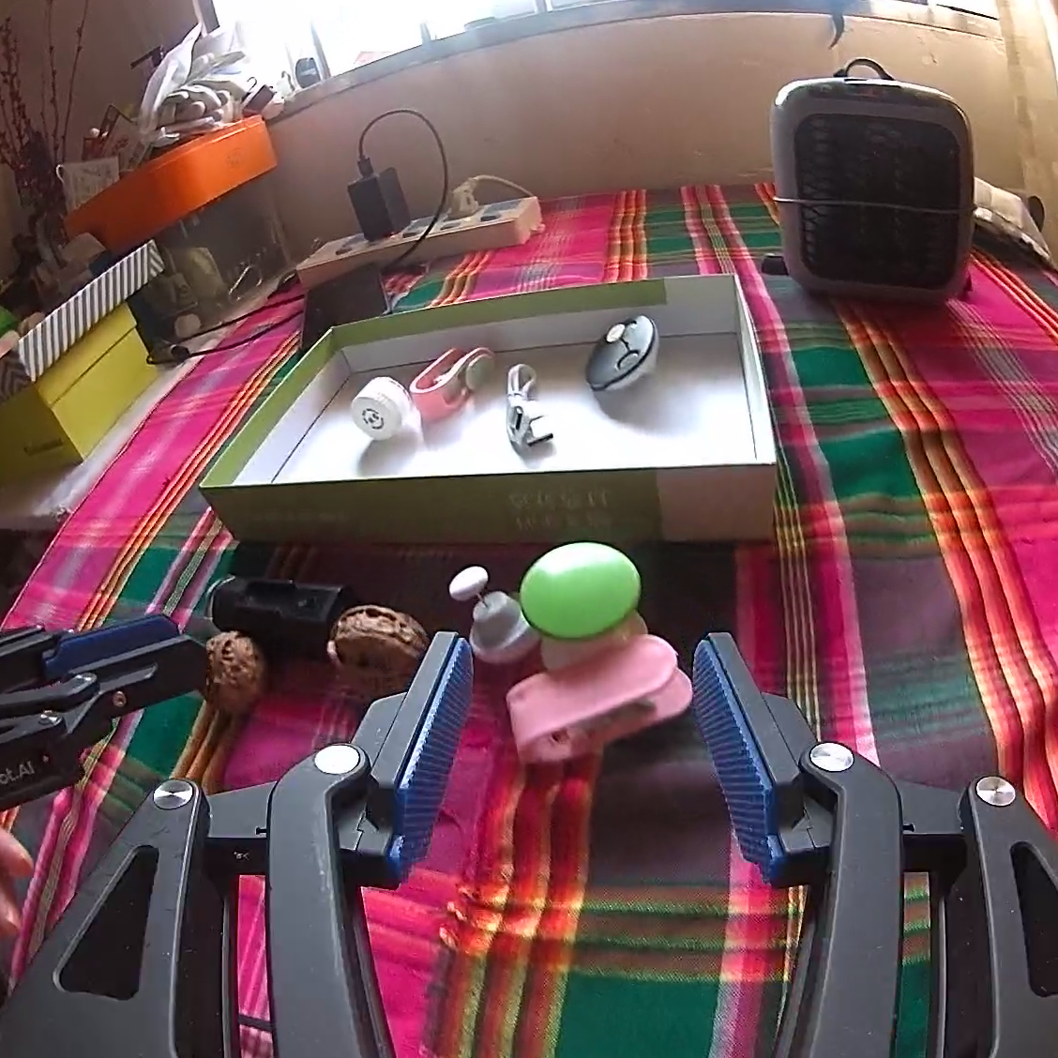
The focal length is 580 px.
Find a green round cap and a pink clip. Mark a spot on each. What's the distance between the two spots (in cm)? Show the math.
Green round cap: pixel (579, 590), depth ≈ 15.6 cm
Pink clip: pixel (568, 713), depth ≈ 13.9 cm
Offset in the image plane ≈ 2.9 cm
Depth offset = 15.6 − 13.9 = 1.7 cm
Straight-line distance = √(offset in the image plane² + depth offset²) = √(2.9² + 1.7²) = 3.4 cm
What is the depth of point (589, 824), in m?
0.14
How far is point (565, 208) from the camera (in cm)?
53.1
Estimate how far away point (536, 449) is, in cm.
24.9
